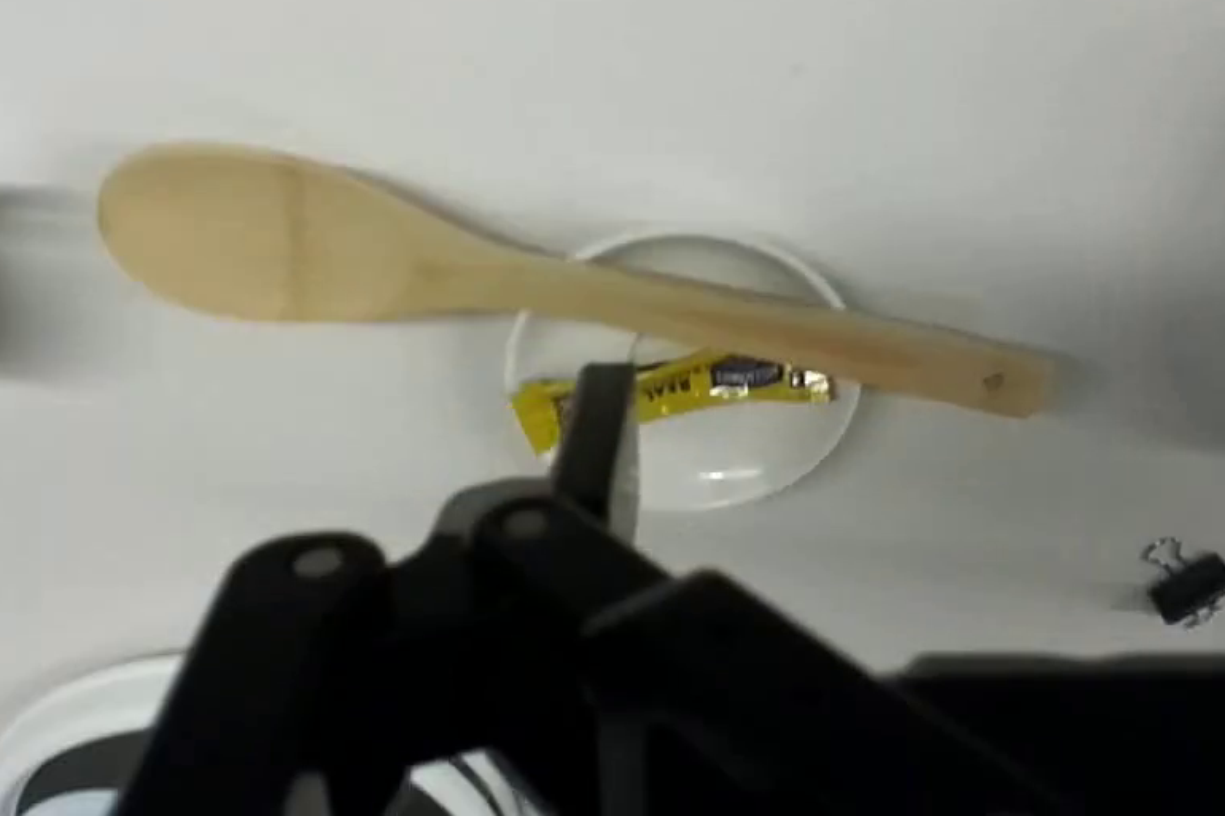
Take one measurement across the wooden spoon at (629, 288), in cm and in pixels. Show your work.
True size: about 27.6 cm
Edge pixels: (98, 212), (984, 339)
Apparent size = sqrt((984 - 98)^2 + (339 - 212)^2) = 895 px
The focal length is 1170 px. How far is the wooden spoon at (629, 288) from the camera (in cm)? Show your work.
Depth = focal length * true size / apparent size = 1170 * 27.6 / 895 = 36.1 cm
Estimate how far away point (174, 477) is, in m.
0.432
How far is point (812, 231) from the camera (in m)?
0.387
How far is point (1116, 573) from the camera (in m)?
0.475
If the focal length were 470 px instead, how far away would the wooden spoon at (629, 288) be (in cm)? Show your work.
Depth = focal length * true size / apparent size = 470 * 27.6 / 895 = 14.5 cm
